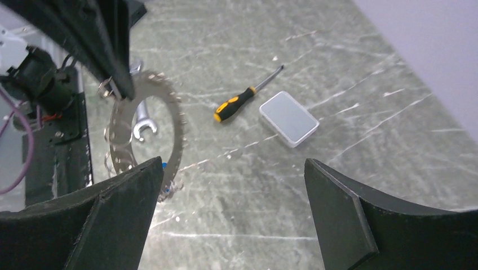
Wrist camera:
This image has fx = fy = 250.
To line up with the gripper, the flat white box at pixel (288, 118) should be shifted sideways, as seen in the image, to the left.
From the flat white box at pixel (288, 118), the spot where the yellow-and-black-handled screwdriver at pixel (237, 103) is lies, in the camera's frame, 4 inches left, 1 inch up and 1 inch forward.
